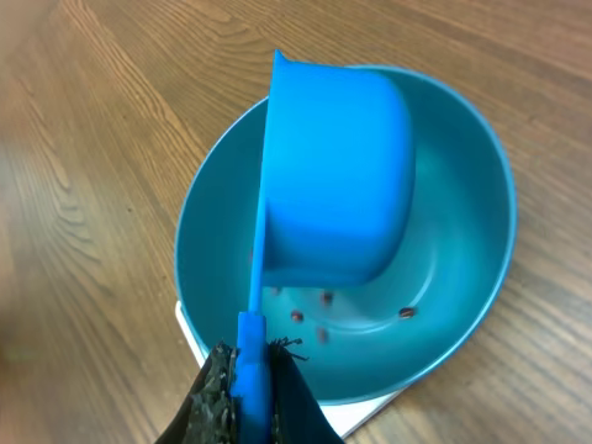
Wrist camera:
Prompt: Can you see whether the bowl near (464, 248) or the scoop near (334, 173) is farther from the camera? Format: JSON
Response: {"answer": "bowl"}

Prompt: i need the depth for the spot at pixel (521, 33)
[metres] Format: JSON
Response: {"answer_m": 0.292}

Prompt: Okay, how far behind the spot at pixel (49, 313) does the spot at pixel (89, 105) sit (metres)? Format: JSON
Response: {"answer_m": 0.118}

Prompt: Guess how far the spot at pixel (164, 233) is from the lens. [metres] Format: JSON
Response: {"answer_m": 0.373}

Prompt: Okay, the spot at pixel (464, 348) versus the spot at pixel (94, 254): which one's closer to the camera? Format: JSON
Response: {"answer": "spot at pixel (464, 348)"}

